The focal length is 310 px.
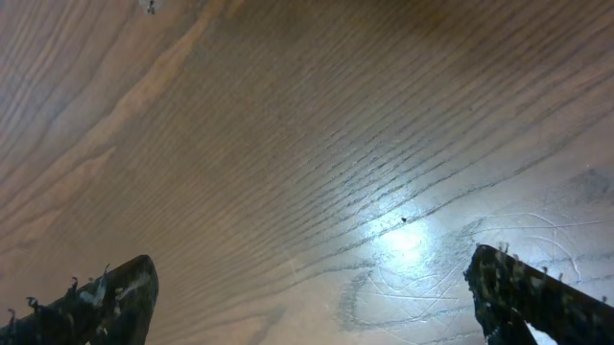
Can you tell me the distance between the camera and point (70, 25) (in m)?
0.220

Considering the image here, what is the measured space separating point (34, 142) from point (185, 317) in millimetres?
208

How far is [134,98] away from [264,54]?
0.108m

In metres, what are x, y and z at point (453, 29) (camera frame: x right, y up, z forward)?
(0.074, 0.070, 0.152)

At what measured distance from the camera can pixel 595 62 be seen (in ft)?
0.459

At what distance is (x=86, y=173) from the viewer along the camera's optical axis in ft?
0.870

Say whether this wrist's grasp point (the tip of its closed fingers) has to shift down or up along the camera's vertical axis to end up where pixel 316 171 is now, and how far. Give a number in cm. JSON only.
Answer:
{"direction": "up", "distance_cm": 3.5}

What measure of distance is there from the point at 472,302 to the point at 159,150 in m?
0.239

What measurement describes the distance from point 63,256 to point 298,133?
0.294 meters

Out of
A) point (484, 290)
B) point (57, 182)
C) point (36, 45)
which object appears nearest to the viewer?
point (484, 290)

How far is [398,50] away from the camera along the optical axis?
0.533 ft

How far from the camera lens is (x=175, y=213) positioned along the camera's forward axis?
0.249m

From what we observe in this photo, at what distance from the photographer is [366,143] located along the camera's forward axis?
0.603ft

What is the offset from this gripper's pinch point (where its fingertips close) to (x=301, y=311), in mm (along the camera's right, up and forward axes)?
(-2, -75, 147)

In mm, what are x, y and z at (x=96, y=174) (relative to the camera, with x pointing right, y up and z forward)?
(-177, -3, 262)

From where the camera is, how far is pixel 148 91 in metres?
0.218

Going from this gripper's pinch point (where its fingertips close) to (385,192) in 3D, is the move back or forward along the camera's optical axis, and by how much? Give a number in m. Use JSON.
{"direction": "forward", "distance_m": 0.095}

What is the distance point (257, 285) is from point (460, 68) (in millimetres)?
205

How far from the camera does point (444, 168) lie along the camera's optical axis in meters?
0.175

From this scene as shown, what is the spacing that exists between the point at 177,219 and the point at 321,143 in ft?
0.458

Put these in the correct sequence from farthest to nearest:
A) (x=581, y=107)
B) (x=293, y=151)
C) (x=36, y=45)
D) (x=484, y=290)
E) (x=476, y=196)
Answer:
(x=36, y=45) → (x=293, y=151) → (x=476, y=196) → (x=581, y=107) → (x=484, y=290)

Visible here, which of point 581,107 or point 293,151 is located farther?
point 293,151

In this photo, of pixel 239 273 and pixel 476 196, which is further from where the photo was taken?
pixel 239 273

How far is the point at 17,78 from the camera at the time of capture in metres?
0.253

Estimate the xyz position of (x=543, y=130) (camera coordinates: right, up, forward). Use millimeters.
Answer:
(120, 20, 154)

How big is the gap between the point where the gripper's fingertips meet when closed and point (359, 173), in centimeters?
10.8

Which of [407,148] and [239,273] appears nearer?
[407,148]
